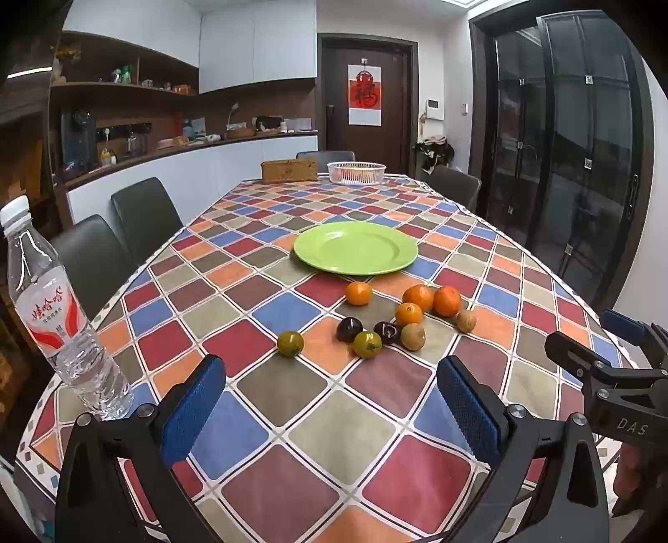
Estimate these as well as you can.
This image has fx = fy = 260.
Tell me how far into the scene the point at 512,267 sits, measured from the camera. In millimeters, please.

423 millimeters, roughly.

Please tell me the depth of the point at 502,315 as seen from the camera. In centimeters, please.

About 30.6 centimeters from the camera.

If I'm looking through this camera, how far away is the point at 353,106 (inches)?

Roughly 82.8 inches from the viewpoint.

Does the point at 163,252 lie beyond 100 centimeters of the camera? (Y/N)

N

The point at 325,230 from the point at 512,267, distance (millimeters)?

Best guess: 397 millimeters.

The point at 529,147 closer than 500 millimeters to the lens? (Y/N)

N

